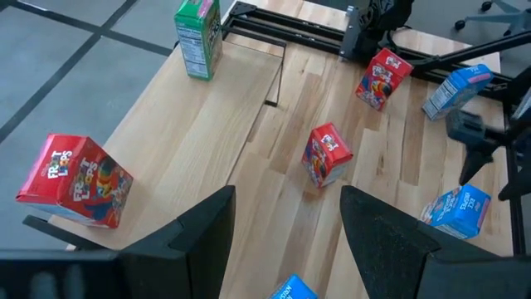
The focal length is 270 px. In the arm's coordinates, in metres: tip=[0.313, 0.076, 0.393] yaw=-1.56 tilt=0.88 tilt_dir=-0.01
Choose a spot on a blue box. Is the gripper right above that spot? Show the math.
Blue box: at (454, 214)
Where the gripper would land: (269, 281)
Offset right in the picture ≈ 0.279 m
Offset up in the picture ≈ 0.081 m
Picture right, in the arm's axes = (cos(yaw), sin(yaw)) = (cos(-1.56), sin(-1.56)) = (0.011, -1.000)
Picture up, in the arm's axes = (-sin(yaw), cos(yaw)) = (1.000, 0.011)
Move = offset right · picture right + offset up · picture up = 0.279 · (0.011, -1.000) + 0.081 · (1.000, 0.011) = (0.084, -0.278) m
New position = tip + move = (0.313, 0.076) + (0.084, -0.278) = (0.397, -0.202) m
Length of the move = √(0.084² + (-0.278)²) = 0.290 m
Lined up (within 0.02 m)? 0.290 ≥ 0.02, so no
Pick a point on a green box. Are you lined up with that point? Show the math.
Green box: at (197, 25)
Where the gripper would land: (269, 281)
Offset right in the picture ≈ -0.102 m
Offset up in the picture ≈ 0.297 m
Picture right, in the arm's axes = (cos(yaw), sin(yaw)) = (cos(-1.56), sin(-1.56)) = (0.011, -1.000)
Picture up, in the arm's axes = (-sin(yaw), cos(yaw)) = (1.000, 0.011)
Move = offset right · picture right + offset up · picture up = -0.102 · (0.011, -1.000) + 0.297 · (1.000, 0.011) = (0.296, 0.105) m
New position = tip + move = (0.313, 0.076) + (0.296, 0.105) = (0.609, 0.181) m
Length of the move = √(0.296² + 0.105²) = 0.314 m
Lined up (within 0.02 m)? 0.314 ≥ 0.02, so no
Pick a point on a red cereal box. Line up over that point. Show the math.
Red cereal box: at (327, 156)
Where the gripper would land: (269, 281)
Offset right in the picture ≈ 0.095 m
Offset up in the picture ≈ 0.179 m
Picture right, in the arm's axes = (cos(yaw), sin(yaw)) = (cos(-1.56), sin(-1.56)) = (0.011, -1.000)
Picture up, in the arm's axes = (-sin(yaw), cos(yaw)) = (1.000, 0.011)
Move = offset right · picture right + offset up · picture up = 0.095 · (0.011, -1.000) + 0.179 · (1.000, 0.011) = (0.180, -0.093) m
New position = tip + move = (0.313, 0.076) + (0.180, -0.093) = (0.493, -0.017) m
Length of the move = √(0.180² + (-0.093)²) = 0.203 m
Already lined up (within 0.02 m)? 0.203 ≥ 0.02, so no
